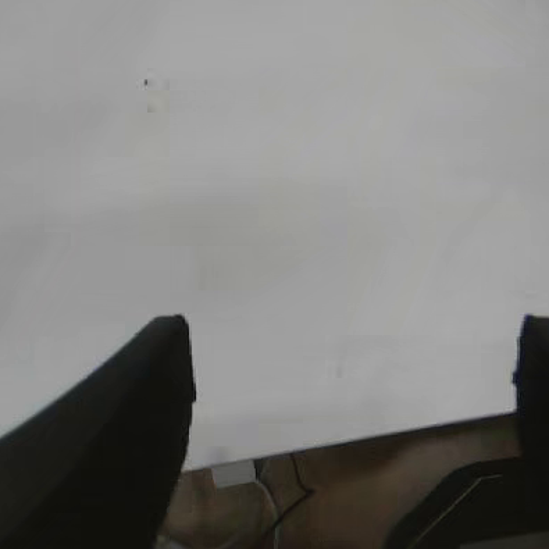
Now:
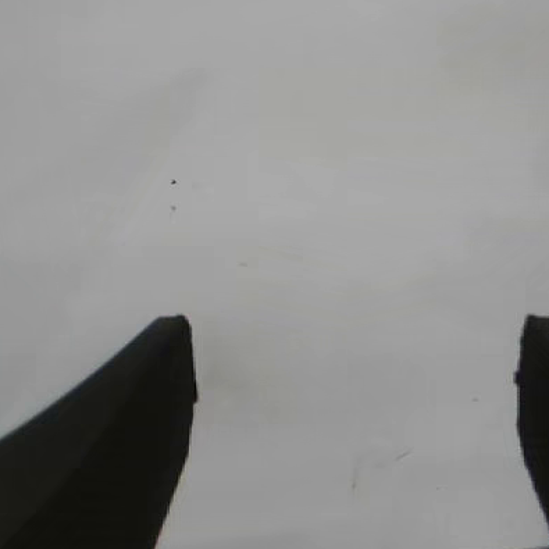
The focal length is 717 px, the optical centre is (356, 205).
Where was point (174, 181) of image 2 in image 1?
[147, 81]
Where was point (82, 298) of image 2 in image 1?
[67, 204]
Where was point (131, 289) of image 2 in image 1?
[115, 194]
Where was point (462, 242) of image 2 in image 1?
[436, 138]
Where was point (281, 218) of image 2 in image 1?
[258, 118]
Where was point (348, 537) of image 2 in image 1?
[335, 415]
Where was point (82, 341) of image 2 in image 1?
[73, 246]
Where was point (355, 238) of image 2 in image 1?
[332, 137]
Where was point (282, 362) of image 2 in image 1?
[267, 261]
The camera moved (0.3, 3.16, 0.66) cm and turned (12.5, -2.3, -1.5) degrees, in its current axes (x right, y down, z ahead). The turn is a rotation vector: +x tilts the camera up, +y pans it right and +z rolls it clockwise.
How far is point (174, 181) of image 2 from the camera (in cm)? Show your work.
Same point in image 1: (147, 81)
Lens distortion: small
Corrected for the turn = (147, 81) rotated by (-12.5, 2.3, 1.5) degrees = (182, 234)
Shift in y = 234 - 181 = 53 px
Pixels from centre = 234 - 205 = 29 px
Depth = (focal length · move down - pixels from centre · move ahead) / shift = (717 · 3.16 - 29 · 0.66) / 53 = (2265.72 - 19.14) / 53 = 2246.58 / 53 = 42.4 cm
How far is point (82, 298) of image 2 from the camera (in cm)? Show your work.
Same point in image 1: (67, 204)
Lens distortion: small
Corrected for the turn = (67, 204) rotated by (-12.5, 2.3, 1.5) degrees = (92, 354)
Shift in y = 354 - 298 = 56 px
Pixels from centre = 354 - 205 = 149 px
Depth = (focal length · move down - pixels from centre · move ahead) / shift = (717 · 3.16 - 149 · 0.66) / 56 = (2265.72 - 98.34) / 56 = 2167.38 / 56 = 38.7 cm
